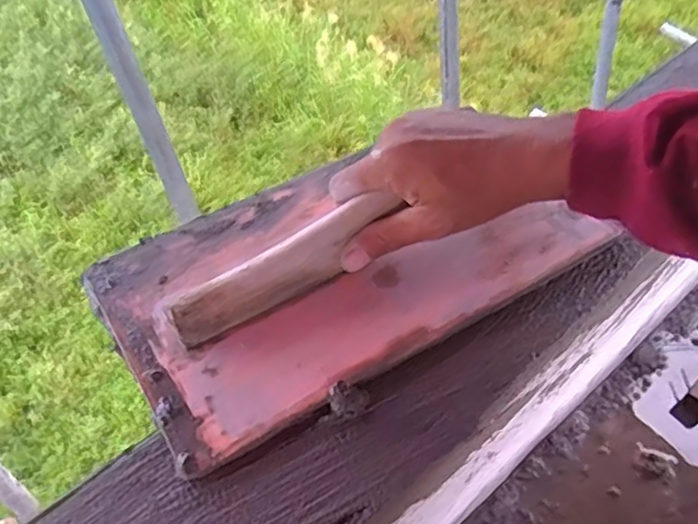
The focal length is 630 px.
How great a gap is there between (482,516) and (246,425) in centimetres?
75.5

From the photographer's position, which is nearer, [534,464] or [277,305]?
[277,305]

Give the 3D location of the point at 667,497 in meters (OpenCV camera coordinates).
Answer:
(0.516, 0.383, 1.015)

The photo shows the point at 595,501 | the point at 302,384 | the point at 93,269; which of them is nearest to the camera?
the point at 302,384

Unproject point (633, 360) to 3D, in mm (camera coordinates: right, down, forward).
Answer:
(530, 183, 1164)

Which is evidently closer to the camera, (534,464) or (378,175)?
(378,175)

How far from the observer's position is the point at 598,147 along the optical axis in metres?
0.340

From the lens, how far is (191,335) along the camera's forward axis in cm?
36.9

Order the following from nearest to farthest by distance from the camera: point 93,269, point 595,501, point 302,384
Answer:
point 302,384 < point 93,269 < point 595,501

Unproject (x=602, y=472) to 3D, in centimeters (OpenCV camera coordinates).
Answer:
(42.3, 35.2, 104.3)

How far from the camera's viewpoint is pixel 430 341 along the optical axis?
382mm

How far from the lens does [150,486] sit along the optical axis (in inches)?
13.25

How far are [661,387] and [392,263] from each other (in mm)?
927

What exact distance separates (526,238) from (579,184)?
87mm

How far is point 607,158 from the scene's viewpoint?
0.337m

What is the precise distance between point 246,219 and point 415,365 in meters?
0.159

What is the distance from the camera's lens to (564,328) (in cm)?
40.5

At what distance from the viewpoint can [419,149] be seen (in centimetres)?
36.0

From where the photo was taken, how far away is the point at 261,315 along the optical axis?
0.391 meters

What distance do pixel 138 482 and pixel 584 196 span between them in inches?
11.53

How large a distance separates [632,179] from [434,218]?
0.110 metres

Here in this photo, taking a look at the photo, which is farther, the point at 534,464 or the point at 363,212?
the point at 534,464

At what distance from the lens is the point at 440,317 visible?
1.296 ft
